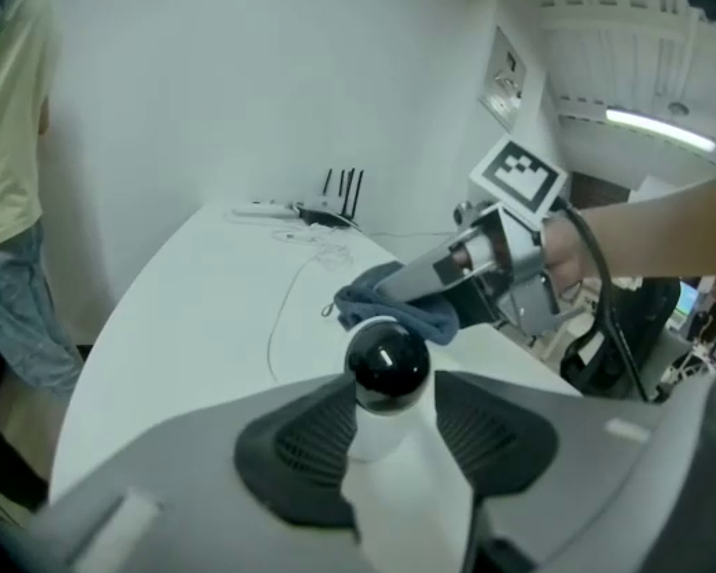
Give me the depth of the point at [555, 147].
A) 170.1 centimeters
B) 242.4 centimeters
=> A
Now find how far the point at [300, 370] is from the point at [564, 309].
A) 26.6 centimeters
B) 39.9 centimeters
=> A
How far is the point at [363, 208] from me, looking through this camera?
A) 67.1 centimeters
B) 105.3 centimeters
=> B
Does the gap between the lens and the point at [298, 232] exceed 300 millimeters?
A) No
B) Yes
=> B
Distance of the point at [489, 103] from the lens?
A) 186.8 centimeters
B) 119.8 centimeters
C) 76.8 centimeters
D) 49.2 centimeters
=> C
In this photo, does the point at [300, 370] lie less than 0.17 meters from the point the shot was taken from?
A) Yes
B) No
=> B
